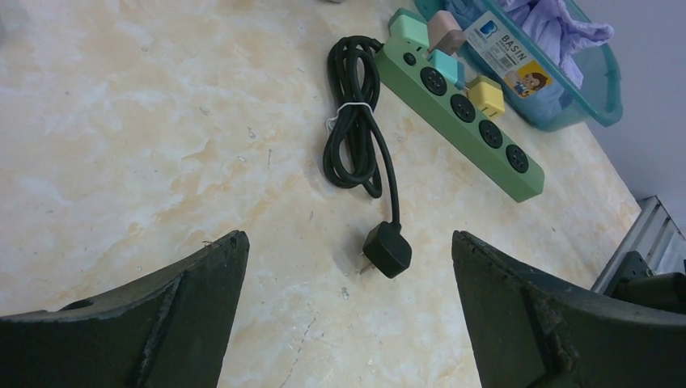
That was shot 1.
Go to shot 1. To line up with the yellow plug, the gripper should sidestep right.
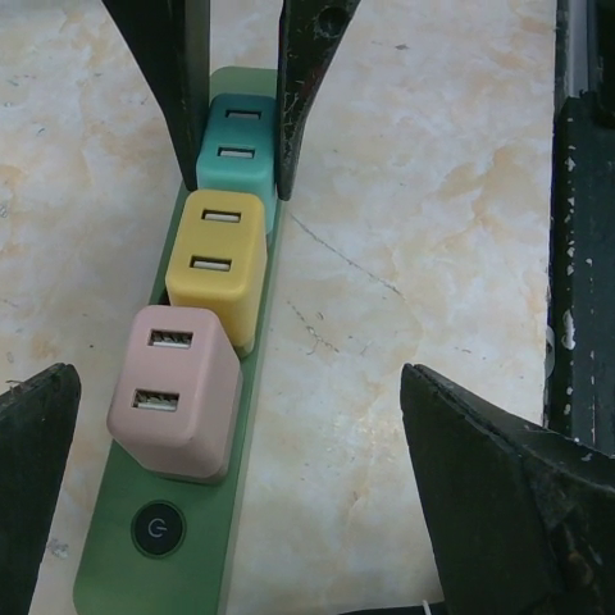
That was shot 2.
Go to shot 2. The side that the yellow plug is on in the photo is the left.
